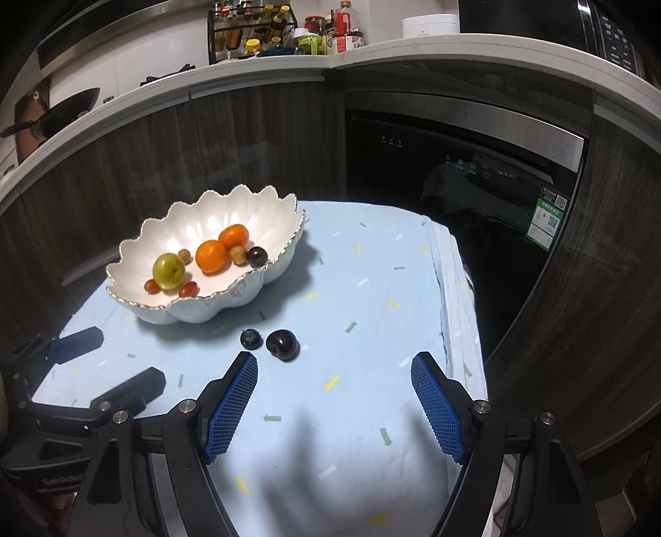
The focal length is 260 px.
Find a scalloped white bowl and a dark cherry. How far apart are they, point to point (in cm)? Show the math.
Scalloped white bowl: pixel (274, 222), depth ≈ 36.3 cm
Dark cherry: pixel (283, 345), depth ≈ 21.8 cm
Difference across the image ≈ 15.3 cm
Depth difference = 36.3 - 21.8 = 14.5 cm
Straight-line distance = √(difference across the image² + depth difference²) = √(15.3² + 14.5²) = 21.1 cm
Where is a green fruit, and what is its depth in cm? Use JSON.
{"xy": [168, 271], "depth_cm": 27.0}
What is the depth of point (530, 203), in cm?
26.6
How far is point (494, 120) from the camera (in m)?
0.26
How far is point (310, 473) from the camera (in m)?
0.15
